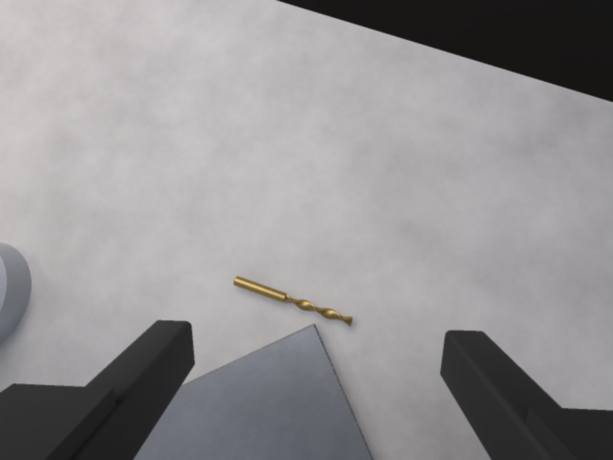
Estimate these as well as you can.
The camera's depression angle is 76°.
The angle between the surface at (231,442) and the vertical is 90°.
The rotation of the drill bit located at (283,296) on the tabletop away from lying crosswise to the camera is 19°.
